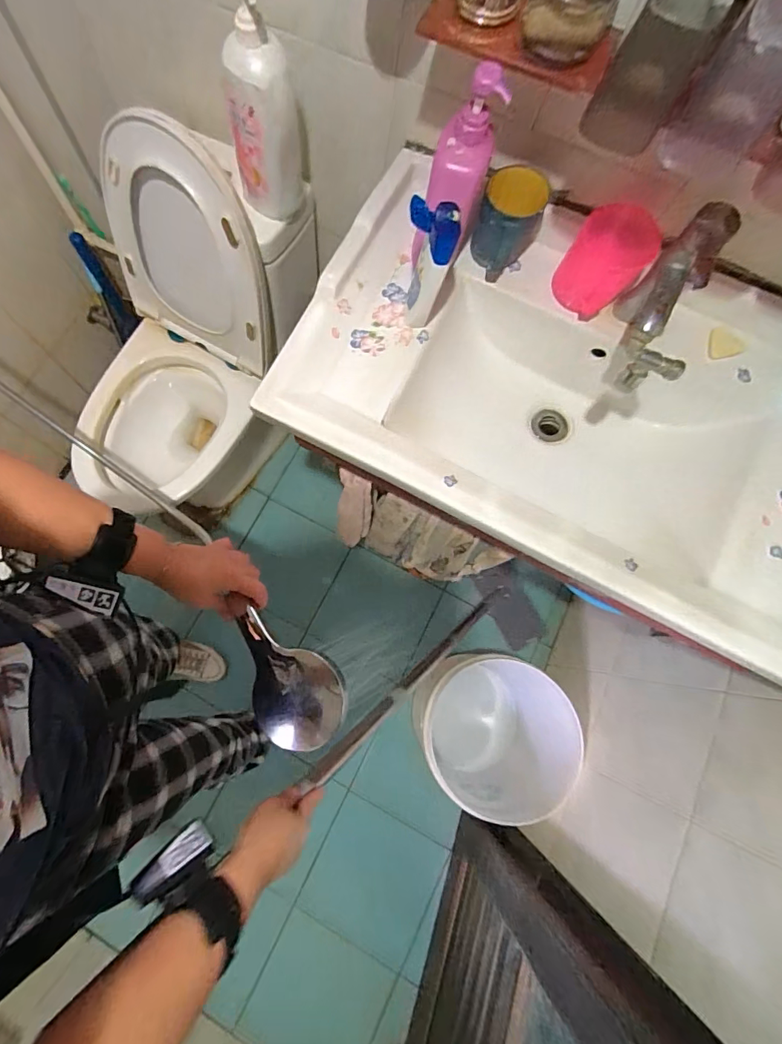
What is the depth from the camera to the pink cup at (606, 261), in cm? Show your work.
Opposite edges: (643, 207), (568, 311)
Physical span across the view: about 17.5 cm
Apparent span = sqrt((643 - 568)^2 + (311 - 207)^2) = 128 px
Focal length: about 450 px
Distance = focal length * physical span / apparent span = 450 * 17.5 / 128 = 61.5 cm
